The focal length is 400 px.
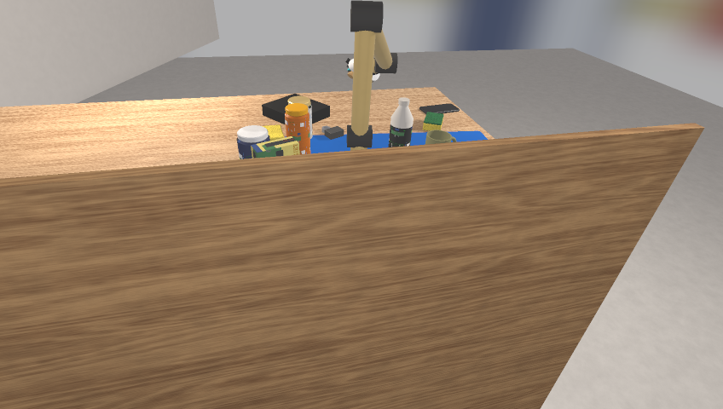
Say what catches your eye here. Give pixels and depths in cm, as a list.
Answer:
- jar (298, 125): 107.1 cm
- sponge (433, 121): 133.3 cm
- block (334, 132): 125.4 cm
- bottle (401, 124): 109.4 cm

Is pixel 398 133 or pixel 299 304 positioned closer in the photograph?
pixel 299 304

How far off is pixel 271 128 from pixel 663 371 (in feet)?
6.10

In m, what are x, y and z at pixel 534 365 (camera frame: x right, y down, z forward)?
(0.466, 0.436, 1.075)

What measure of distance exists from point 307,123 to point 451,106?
0.67 metres

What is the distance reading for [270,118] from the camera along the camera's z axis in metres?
1.37

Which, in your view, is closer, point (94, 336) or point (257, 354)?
point (94, 336)

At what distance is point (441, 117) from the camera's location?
4.480ft

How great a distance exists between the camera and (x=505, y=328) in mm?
926

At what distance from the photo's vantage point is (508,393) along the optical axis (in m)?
1.13

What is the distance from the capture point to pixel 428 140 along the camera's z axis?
1.06 metres

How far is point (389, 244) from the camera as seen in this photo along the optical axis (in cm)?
67.5

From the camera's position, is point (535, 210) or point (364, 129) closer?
point (535, 210)

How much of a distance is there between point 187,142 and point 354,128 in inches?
21.33

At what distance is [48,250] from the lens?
526mm

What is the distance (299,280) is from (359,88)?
0.48 meters

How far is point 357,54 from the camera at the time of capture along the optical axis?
34.32 inches

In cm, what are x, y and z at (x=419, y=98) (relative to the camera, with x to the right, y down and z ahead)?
(23.0, -42.5, 159.4)
